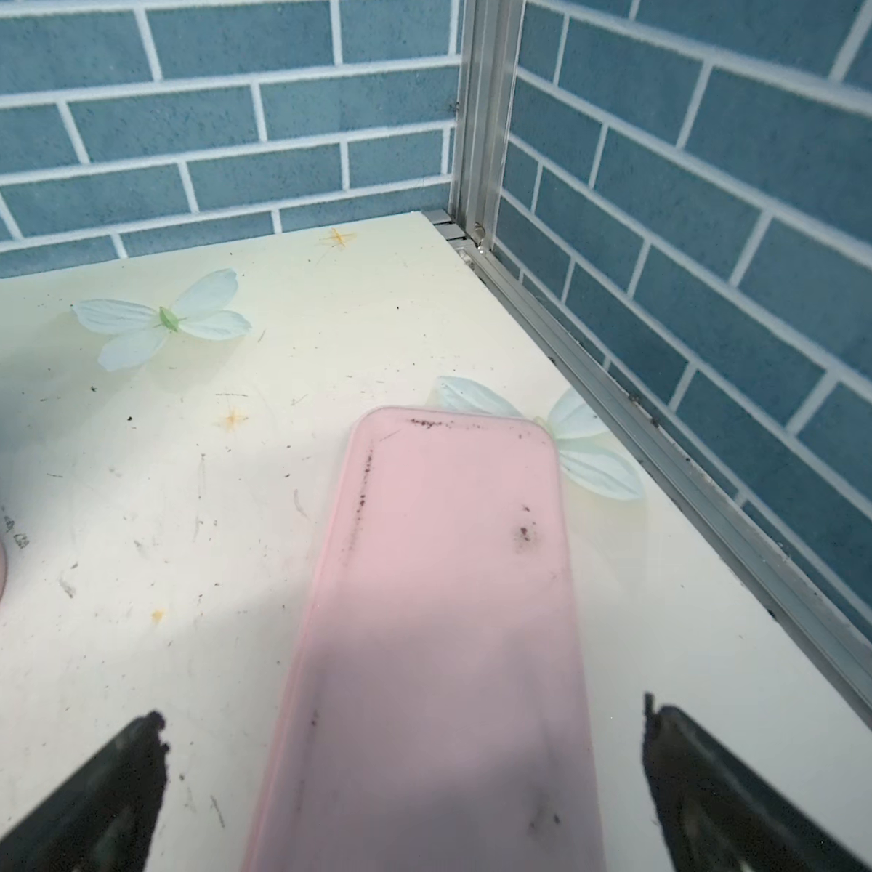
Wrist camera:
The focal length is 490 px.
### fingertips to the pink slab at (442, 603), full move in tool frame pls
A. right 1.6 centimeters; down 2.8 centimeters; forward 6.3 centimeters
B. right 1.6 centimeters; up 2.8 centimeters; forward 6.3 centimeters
A

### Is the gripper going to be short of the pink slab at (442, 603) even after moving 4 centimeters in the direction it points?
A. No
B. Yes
B

